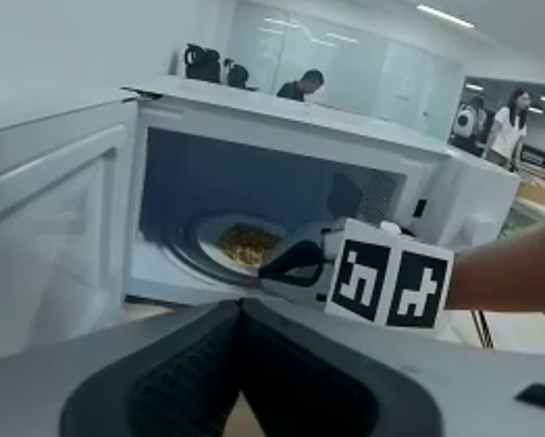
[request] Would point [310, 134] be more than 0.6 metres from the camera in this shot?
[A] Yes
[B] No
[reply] [B]
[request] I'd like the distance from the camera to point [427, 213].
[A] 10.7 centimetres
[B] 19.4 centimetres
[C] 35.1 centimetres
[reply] [C]
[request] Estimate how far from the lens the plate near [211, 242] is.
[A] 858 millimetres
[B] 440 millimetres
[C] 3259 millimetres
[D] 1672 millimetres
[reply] [B]
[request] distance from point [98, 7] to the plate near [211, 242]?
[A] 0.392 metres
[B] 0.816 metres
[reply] [B]
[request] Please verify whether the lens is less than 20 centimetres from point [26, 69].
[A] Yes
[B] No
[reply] [B]
